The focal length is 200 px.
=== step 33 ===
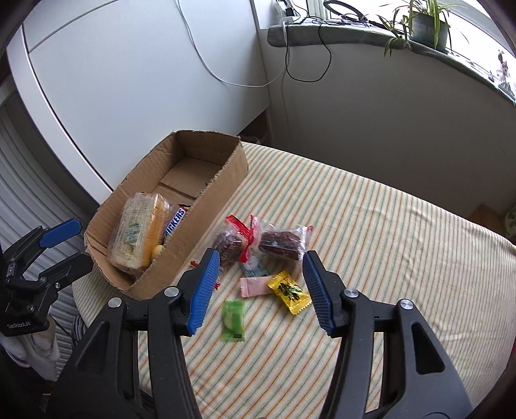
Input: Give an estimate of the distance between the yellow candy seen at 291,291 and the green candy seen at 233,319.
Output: About 0.07 m.
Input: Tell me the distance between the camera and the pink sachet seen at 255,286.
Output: About 0.20 m.
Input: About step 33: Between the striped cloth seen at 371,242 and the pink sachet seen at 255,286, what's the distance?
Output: About 0.15 m.
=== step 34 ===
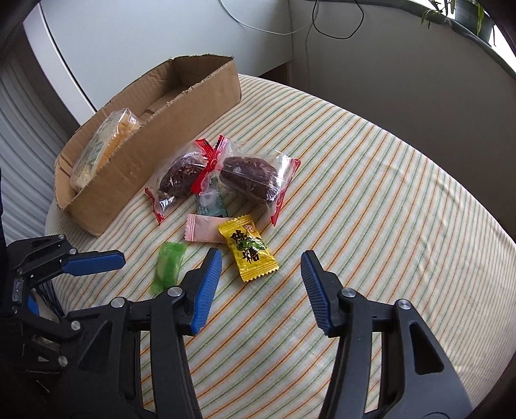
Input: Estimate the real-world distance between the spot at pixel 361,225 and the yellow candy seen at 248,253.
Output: About 0.09 m.
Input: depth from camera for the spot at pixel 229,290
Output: About 0.13 m.
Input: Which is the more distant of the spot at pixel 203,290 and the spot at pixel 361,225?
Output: The spot at pixel 361,225.
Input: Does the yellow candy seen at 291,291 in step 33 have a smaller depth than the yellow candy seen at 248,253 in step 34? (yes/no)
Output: No.
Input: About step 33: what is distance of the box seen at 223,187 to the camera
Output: About 0.26 m.
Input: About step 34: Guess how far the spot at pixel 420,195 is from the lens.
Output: About 0.14 m.
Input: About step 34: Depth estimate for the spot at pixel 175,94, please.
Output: About 0.28 m.
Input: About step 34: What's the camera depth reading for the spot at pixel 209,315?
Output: About 0.12 m.
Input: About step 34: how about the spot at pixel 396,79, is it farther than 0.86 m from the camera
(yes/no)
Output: No.
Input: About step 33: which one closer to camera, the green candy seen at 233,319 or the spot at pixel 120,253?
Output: The green candy seen at 233,319.
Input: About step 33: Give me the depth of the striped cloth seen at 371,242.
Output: About 0.21 m.
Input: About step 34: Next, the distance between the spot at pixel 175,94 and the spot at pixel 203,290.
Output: About 0.32 m.
